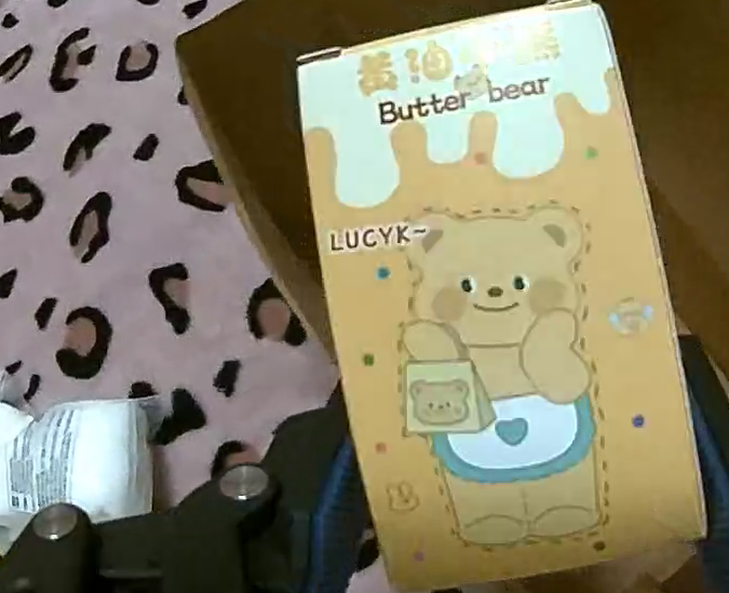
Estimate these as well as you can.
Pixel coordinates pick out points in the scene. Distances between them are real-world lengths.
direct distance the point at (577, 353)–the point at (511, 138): 3.0 centimetres
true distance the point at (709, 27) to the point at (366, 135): 15.5 centimetres
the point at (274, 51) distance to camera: 19.2 centimetres
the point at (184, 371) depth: 32.8 centimetres
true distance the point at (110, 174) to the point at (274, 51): 21.1 centimetres
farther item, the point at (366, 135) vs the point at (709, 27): The point at (709, 27)
